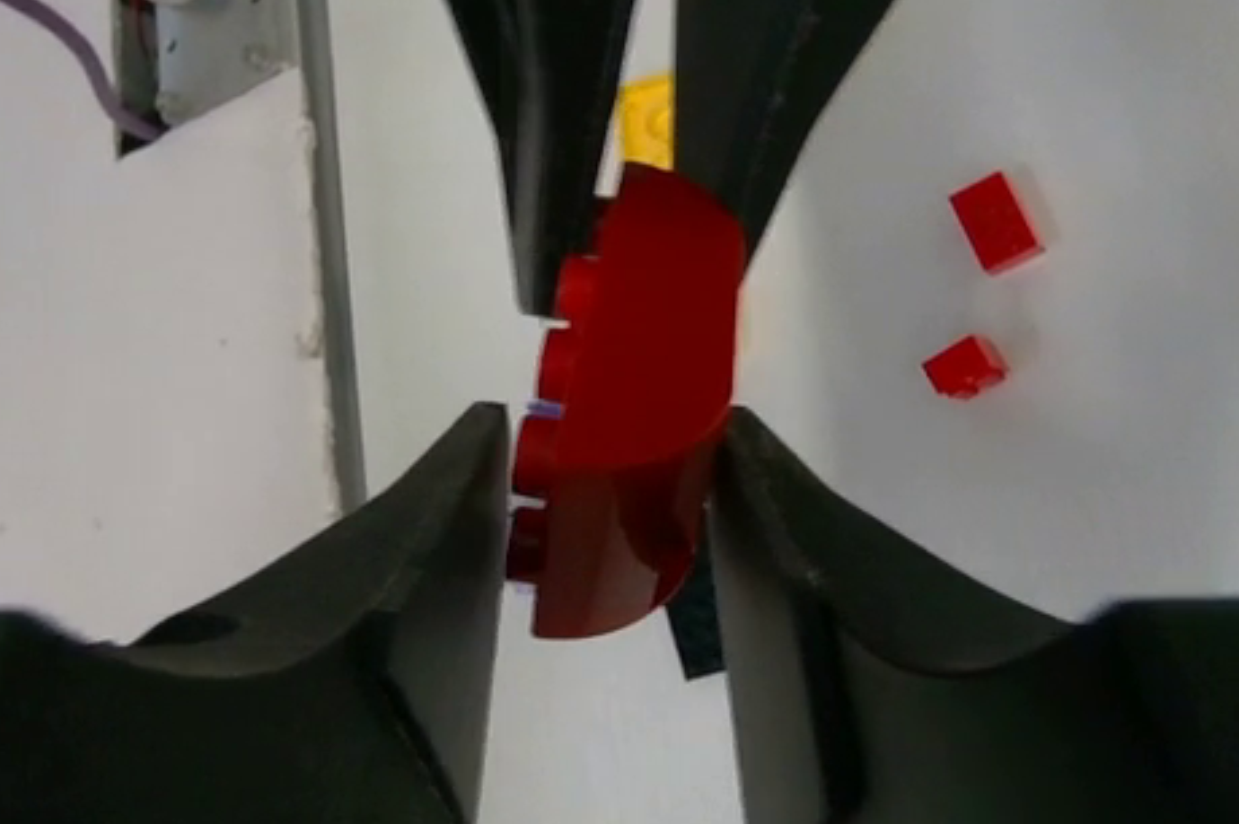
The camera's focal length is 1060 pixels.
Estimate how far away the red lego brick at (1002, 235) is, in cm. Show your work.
Physical span: about 2.5 cm
Edges: (976, 183), (1017, 265)
Apparent span = sqrt((1017 - 976)^2 + (265 - 183)^2) = 92 px
Distance = focal length * physical span / apparent span = 1060 * 2.5 / 92 = 28.8 cm
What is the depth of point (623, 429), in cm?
12.3
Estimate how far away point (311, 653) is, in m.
0.065
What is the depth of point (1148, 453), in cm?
26.8
